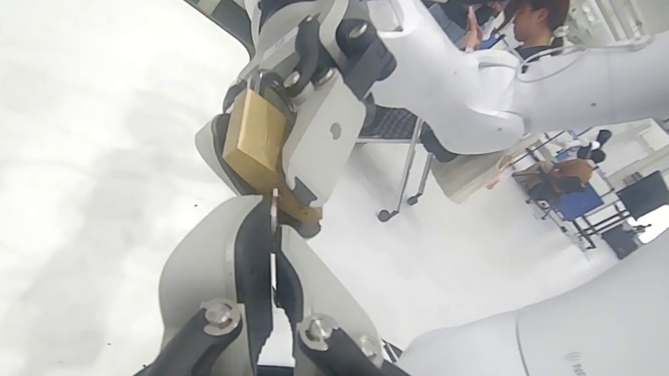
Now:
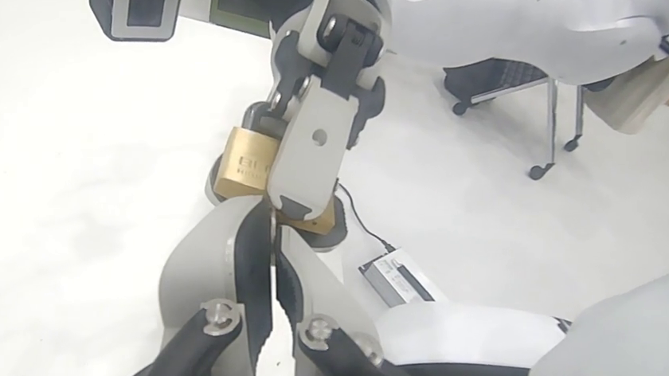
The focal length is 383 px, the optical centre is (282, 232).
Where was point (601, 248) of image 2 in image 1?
[419, 289]
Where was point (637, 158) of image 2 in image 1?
[456, 224]
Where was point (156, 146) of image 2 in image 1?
[60, 80]
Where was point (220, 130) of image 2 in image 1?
[136, 87]
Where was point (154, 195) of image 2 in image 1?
[49, 135]
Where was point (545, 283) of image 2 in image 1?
[374, 310]
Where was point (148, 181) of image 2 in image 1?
[43, 116]
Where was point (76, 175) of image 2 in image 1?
out of view
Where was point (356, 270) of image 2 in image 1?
hidden
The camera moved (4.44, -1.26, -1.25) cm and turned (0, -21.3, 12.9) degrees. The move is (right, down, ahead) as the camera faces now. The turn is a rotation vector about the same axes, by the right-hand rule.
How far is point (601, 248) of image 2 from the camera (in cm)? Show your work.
Same point in image 1: (419, 289)
Lens distortion: too large to triangulate
Depth ≈ 157.3 cm
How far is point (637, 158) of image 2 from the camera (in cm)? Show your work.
Same point in image 1: (456, 224)
Lens distortion: too large to triangulate
Depth ≈ 224.1 cm
